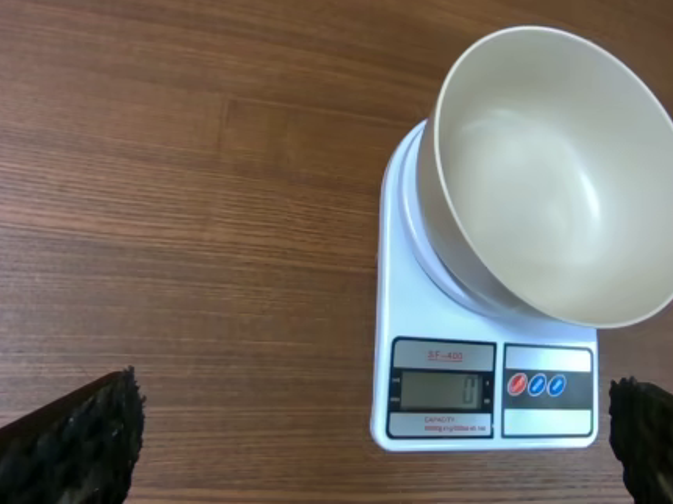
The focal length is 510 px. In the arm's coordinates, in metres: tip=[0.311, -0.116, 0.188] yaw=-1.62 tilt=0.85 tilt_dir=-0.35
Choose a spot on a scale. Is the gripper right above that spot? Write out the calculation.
Scale: at (486, 369)
Spot straight below the gripper: (265, 403)
Offset right in the picture ≈ 0.125 m
Offset up in the picture ≈ 0.021 m
Picture right, in the arm's axes = (cos(yaw), sin(yaw)) = (cos(-1.62), sin(-1.62)) = (-0.049, -0.999)
Picture up, in the arm's axes = (-sin(yaw), cos(yaw)) = (0.999, -0.049)
Move = offset right * picture right + offset up * picture up = 0.125 * (-0.049, -0.999) + 0.021 * (0.999, -0.049) = (0.015, -0.126) m
New position = tip + move = (0.311, -0.116) + (0.015, -0.126) = (0.326, -0.242) m
Length of the move = sqrt(0.015^2 + (-0.126)^2) = 0.127 m
Lined up (within 0.02 m)? 0.127 >= 0.02, so no
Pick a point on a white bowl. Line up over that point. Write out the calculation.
White bowl: at (559, 198)
Spot straight below the gripper: (265, 403)
Offset right in the picture ≈ 0.174 m
Offset up in the picture ≈ 0.129 m
Picture right, in the arm's axes = (cos(yaw), sin(yaw)) = (cos(-1.62), sin(-1.62)) = (-0.049, -0.999)
Picture up, in the arm's axes = (-sin(yaw), cos(yaw)) = (0.999, -0.049)
Move = offset right * picture right + offset up * picture up = 0.174 * (-0.049, -0.999) + 0.129 * (0.999, -0.049) = (0.120, -0.180) m
New position = tip + move = (0.311, -0.116) + (0.120, -0.180) = (0.431, -0.296) m
Length of the move = sqrt(0.120^2 + (-0.180)^2) = 0.216 m
Lined up already (within 0.02 m)? 0.216 >= 0.02, so no
